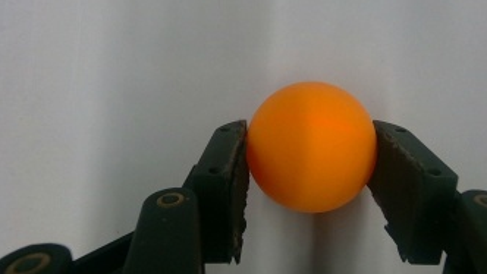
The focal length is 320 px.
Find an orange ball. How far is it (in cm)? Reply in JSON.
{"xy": [310, 132], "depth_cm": 7.5}
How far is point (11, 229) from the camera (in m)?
0.14
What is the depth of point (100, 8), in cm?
14.0
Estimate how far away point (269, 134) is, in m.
0.08
